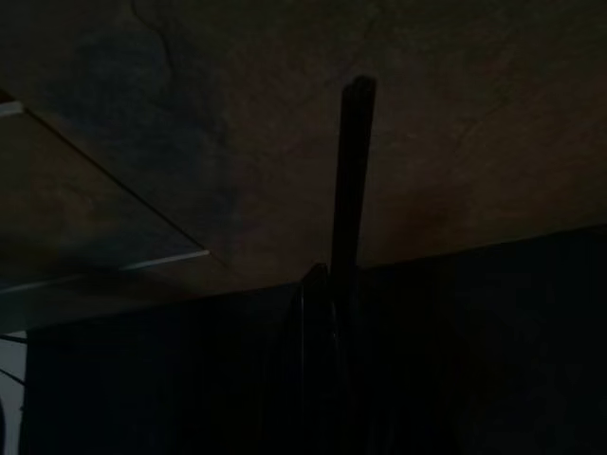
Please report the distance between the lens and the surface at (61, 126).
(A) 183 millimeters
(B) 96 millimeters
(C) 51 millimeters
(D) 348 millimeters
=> A
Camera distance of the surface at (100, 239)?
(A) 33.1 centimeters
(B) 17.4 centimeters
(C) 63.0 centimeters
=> A
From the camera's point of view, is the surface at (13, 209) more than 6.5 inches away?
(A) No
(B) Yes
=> B
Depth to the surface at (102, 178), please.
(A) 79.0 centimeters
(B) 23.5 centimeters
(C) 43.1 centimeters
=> B
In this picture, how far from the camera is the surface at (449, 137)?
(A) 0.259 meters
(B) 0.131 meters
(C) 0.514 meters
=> A
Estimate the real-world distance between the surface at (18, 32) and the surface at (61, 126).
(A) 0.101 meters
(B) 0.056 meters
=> B
